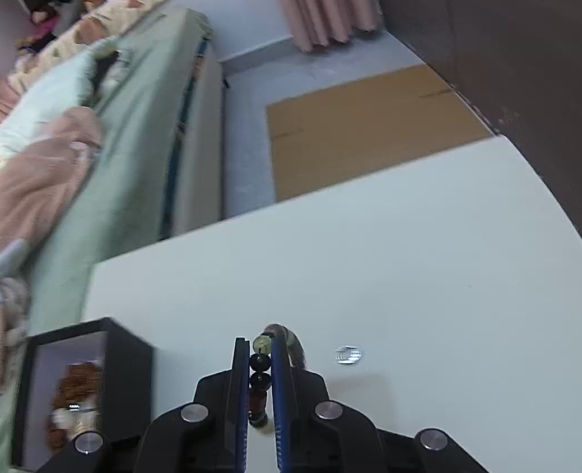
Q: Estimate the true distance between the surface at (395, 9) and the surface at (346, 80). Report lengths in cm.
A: ~44.6 centimeters
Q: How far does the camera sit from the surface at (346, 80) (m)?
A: ~1.274 meters
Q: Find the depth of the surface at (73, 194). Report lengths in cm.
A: ~46.7 centimeters
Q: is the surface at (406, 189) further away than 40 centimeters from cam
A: no
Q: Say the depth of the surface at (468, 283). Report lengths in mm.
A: ~209 millimeters
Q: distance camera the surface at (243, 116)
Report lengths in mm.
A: ~1329 millimeters
